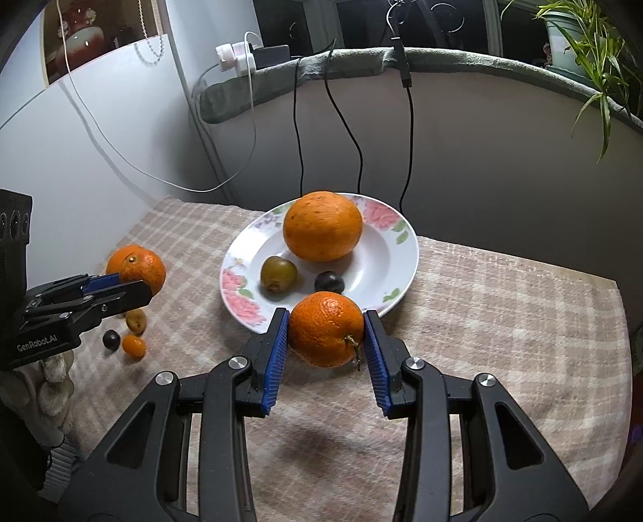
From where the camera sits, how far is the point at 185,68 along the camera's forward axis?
15.14 inches

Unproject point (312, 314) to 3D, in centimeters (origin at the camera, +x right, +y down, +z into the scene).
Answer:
(-0.5, 2.6, 10.4)

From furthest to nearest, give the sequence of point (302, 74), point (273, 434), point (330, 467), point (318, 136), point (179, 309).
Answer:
point (318, 136), point (302, 74), point (179, 309), point (273, 434), point (330, 467)

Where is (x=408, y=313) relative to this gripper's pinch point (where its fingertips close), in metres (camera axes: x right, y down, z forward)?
(0.067, 0.012, 0.058)

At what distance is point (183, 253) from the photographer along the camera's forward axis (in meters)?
0.304

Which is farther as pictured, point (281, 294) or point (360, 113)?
point (360, 113)

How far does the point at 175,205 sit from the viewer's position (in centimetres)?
42.8

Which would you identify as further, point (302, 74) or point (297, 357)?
point (302, 74)

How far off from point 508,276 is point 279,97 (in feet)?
1.335

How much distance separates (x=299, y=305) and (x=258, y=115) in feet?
1.342

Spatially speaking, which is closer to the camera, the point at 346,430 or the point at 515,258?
the point at 346,430

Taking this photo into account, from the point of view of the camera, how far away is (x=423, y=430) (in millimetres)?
47

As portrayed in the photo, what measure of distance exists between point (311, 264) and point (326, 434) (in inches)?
6.05

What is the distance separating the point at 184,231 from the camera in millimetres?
347

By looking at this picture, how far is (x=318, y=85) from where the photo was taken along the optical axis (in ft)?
0.989

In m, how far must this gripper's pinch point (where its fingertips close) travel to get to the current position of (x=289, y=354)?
0.072

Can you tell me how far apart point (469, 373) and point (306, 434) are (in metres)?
0.120

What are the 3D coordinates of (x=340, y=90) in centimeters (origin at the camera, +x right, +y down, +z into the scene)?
(2.4, -23.3, 29.6)

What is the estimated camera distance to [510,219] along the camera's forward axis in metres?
0.291

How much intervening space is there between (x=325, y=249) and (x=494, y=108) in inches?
10.66

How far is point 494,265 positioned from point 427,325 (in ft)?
0.328

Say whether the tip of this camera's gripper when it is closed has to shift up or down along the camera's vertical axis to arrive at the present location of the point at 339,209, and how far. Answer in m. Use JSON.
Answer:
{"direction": "up", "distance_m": 0.073}

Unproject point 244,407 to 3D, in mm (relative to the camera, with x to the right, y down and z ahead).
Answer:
(-24, 48, 63)

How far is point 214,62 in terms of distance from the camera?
1.434ft

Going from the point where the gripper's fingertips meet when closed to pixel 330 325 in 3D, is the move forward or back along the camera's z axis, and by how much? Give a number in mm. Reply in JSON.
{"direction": "back", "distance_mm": 29}

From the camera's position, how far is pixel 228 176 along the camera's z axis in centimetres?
56.3

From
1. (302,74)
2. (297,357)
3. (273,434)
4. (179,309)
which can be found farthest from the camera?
(302,74)
